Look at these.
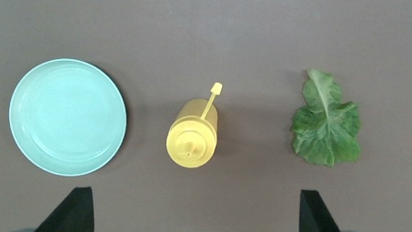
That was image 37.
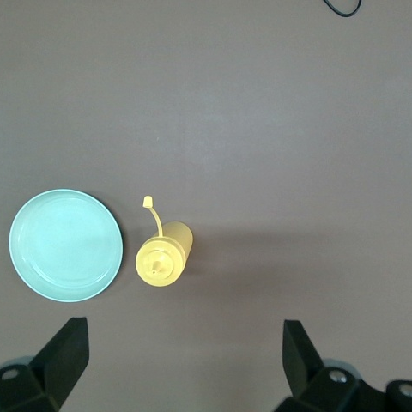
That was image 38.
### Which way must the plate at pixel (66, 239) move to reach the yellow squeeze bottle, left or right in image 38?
Right

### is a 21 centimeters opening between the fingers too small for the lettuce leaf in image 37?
No

